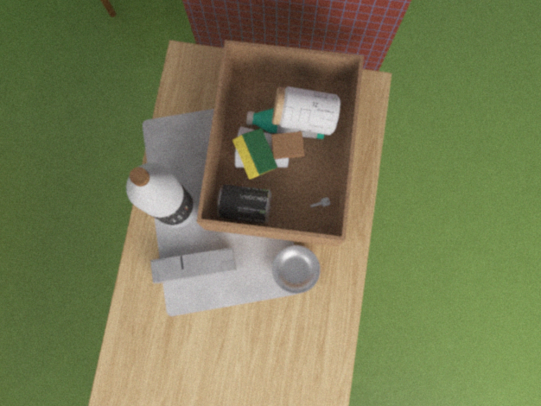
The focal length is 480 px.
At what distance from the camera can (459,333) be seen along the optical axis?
168.8cm

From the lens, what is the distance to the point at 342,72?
3.609ft

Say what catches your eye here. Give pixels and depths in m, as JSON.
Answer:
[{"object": "bowl", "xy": [295, 269], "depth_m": 1.064}, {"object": "sponge", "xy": [255, 153], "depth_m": 0.981}, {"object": "bottle", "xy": [161, 194], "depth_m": 0.842}, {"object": "box", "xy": [288, 145], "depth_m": 1.009}]

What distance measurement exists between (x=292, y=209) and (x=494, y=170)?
41.81 inches

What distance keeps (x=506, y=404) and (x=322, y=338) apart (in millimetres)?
998

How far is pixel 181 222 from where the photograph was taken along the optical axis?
1.044 meters

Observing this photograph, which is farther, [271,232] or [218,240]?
[218,240]

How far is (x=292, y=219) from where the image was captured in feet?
3.561

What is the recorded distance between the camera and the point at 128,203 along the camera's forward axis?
1.787 metres

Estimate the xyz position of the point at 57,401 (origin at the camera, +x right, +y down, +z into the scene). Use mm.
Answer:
(-735, 684, 1661)

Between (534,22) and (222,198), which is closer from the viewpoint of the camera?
(222,198)

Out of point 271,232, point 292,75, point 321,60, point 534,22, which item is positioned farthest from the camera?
point 534,22

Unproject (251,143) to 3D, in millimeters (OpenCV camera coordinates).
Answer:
(-38, -120, 981)

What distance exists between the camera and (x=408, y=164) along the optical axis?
1802 millimetres

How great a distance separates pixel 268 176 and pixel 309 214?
12.9cm

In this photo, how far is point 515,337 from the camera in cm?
168.3

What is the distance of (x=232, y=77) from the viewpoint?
1.150 metres

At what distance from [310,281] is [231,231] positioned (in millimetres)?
204
